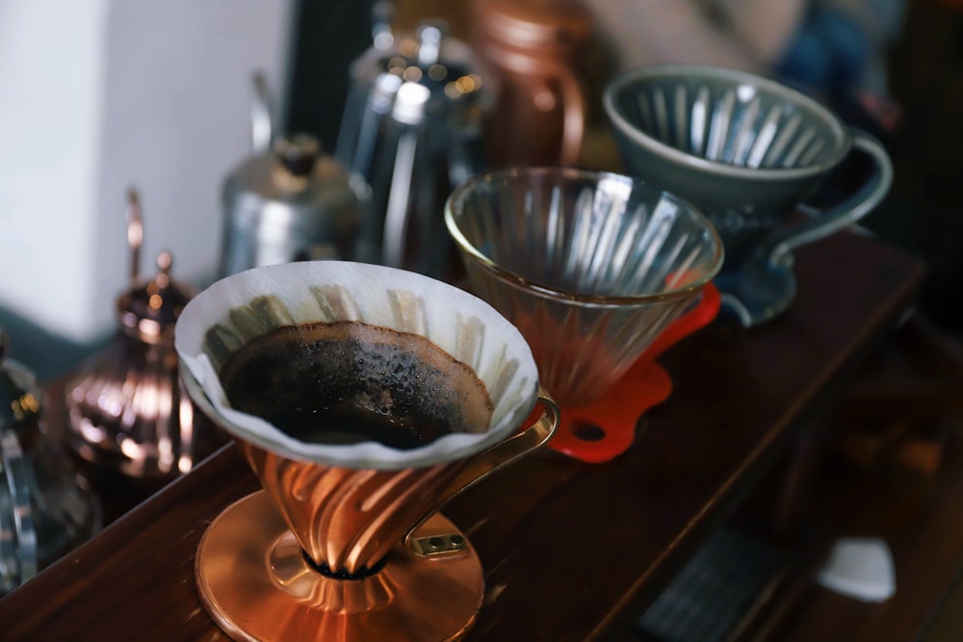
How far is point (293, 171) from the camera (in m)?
0.802
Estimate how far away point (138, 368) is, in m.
0.651
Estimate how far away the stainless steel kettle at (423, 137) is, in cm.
100.7
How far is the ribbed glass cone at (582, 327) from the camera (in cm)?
51.4
